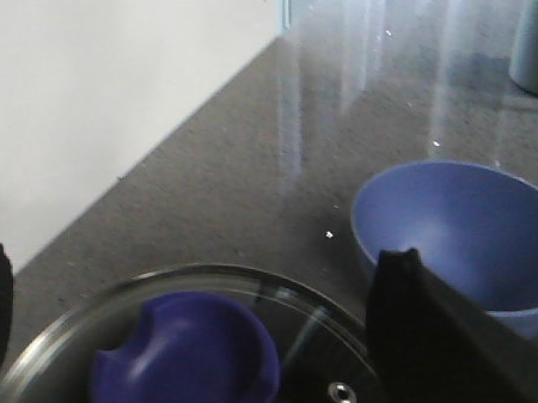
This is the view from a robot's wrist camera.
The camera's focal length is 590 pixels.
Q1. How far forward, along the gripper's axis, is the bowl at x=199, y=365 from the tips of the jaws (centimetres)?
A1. 6.3 centimetres.

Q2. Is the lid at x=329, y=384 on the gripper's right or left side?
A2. Right.

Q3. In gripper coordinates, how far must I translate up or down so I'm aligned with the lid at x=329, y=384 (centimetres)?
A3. Down 9.9 centimetres.

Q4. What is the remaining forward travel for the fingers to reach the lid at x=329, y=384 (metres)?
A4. 0.076 metres.

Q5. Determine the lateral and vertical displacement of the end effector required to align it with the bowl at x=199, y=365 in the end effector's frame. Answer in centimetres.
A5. Right 0.2 centimetres, then down 7.7 centimetres.

